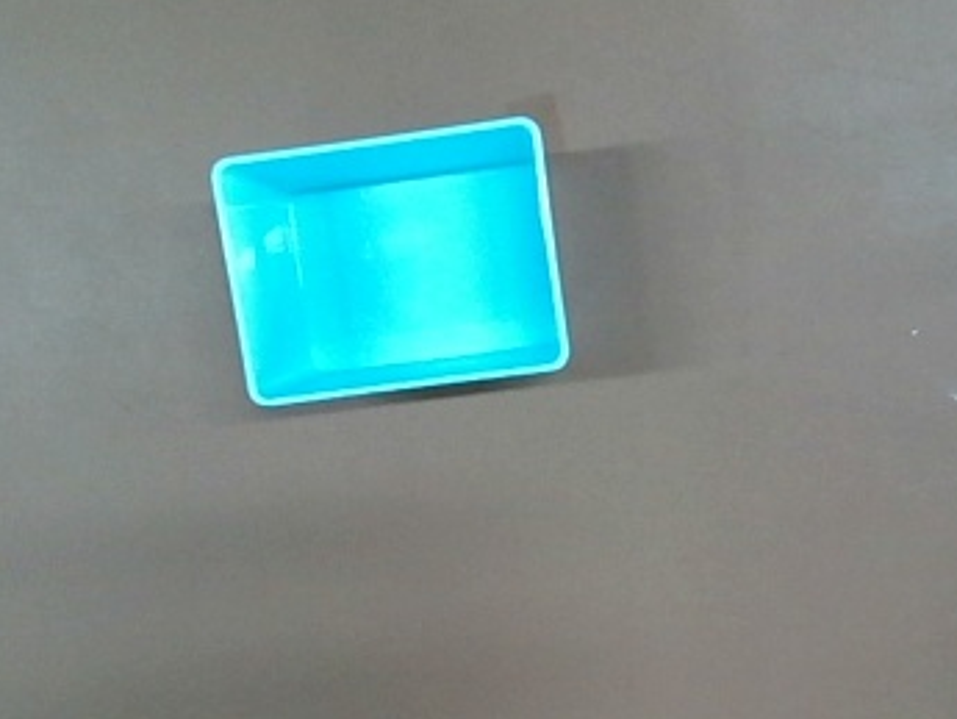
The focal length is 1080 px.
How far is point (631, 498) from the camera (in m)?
0.55
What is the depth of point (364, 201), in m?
0.53
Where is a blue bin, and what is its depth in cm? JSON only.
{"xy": [392, 262], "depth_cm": 53.5}
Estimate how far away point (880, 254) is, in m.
0.53
